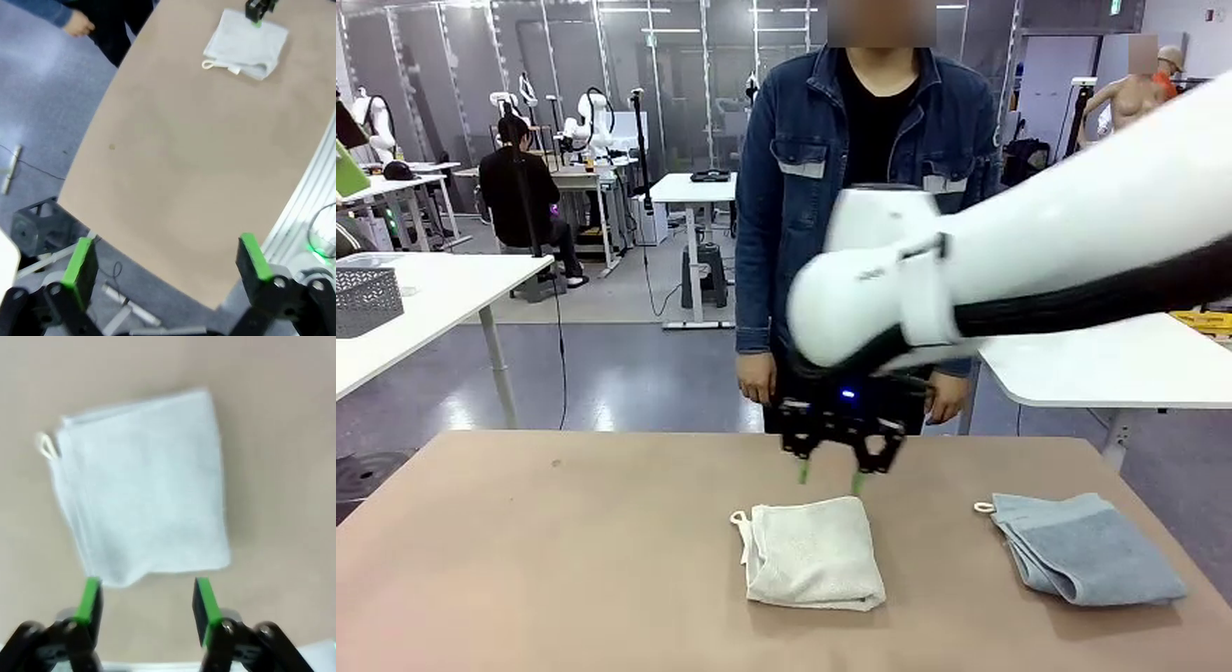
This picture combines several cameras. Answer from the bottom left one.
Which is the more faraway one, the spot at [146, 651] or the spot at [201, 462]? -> The spot at [146, 651].
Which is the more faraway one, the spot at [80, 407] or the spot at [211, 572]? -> The spot at [211, 572].
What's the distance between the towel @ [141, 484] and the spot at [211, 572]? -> 14.0 cm.
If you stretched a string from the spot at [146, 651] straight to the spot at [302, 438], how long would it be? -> 38.2 cm.
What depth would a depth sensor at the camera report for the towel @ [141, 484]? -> 27.6 cm.
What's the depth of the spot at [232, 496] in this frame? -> 27.4 cm.
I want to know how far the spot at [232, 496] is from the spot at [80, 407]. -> 19.4 cm.
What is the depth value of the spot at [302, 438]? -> 24.7 cm.
